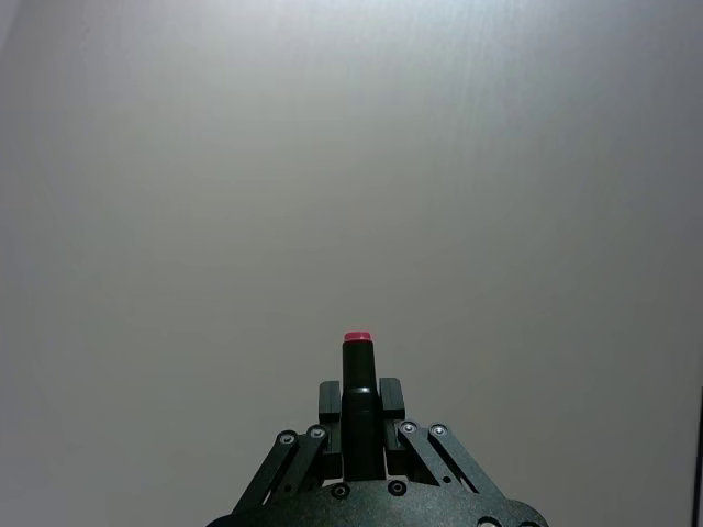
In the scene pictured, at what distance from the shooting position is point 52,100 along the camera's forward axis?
2.074 feet

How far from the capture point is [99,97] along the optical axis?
60.0cm

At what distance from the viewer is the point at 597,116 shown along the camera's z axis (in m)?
0.370

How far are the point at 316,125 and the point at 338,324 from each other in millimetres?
218

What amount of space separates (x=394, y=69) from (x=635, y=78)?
0.717 feet

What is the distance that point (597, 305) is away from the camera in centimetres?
34.5

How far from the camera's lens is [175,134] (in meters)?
0.540

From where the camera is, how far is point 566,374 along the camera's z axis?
0.345 m

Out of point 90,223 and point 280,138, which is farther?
point 90,223

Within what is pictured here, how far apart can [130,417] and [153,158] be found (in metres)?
0.312

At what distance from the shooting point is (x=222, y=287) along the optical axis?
0.473 metres

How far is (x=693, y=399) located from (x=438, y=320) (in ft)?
0.634

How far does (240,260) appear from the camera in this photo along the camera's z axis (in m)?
0.472

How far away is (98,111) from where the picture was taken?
1.951 feet

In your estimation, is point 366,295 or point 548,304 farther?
point 366,295

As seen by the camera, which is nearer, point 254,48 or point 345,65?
point 345,65

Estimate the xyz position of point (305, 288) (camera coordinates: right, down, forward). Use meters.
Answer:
(-0.043, 0.025, 0.439)

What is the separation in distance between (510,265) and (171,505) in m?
0.412

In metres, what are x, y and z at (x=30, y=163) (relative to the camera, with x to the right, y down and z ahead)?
(-0.464, -0.147, 0.624)

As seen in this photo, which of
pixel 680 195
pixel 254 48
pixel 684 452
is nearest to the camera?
pixel 684 452

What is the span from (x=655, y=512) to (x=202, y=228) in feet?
1.590

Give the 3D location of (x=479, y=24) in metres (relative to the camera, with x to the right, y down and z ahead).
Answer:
(0.130, -0.237, 0.424)

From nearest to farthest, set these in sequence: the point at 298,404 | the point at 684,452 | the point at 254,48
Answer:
1. the point at 684,452
2. the point at 298,404
3. the point at 254,48
